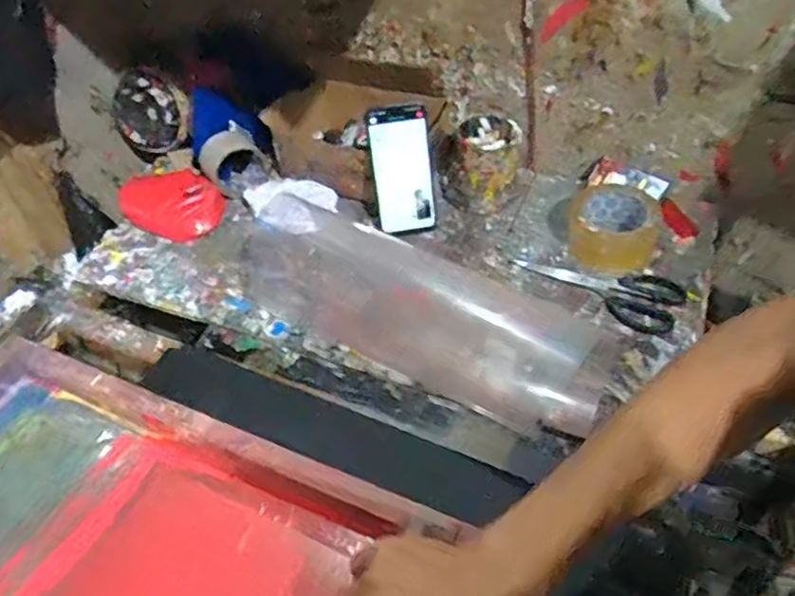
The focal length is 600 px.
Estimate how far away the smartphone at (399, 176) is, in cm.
75.5
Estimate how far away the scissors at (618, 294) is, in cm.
70.3
